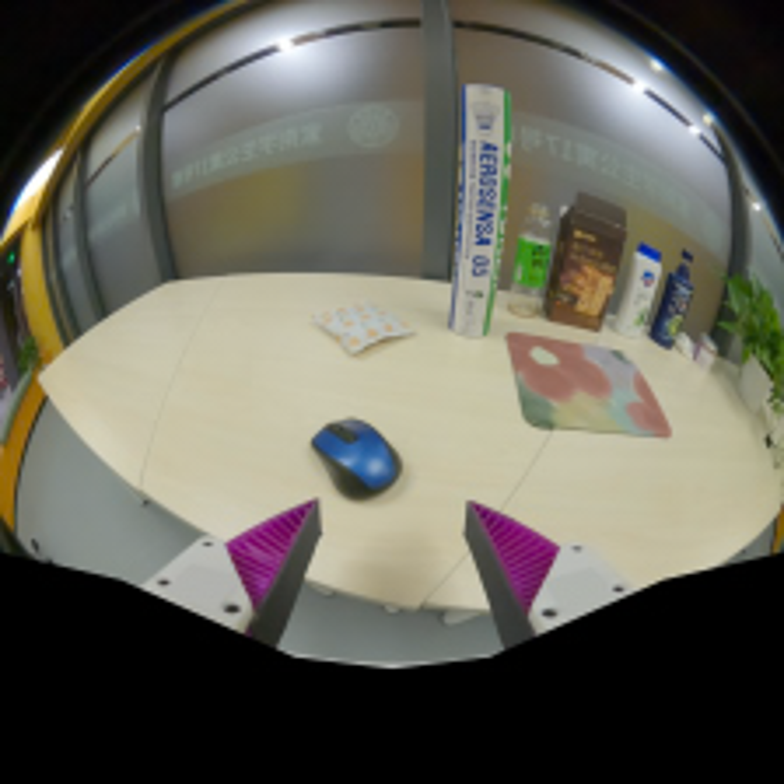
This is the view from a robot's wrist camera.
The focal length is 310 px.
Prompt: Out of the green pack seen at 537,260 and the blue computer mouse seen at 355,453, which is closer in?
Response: The blue computer mouse

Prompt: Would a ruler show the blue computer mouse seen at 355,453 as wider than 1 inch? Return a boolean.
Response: True

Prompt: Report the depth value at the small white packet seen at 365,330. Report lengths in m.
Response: 0.419 meters

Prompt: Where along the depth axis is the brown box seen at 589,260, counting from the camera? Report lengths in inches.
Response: 16.1 inches

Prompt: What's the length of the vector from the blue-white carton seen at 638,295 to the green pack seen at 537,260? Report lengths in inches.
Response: 9.4 inches

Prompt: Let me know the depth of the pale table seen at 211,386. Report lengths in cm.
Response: 36.6 centimeters

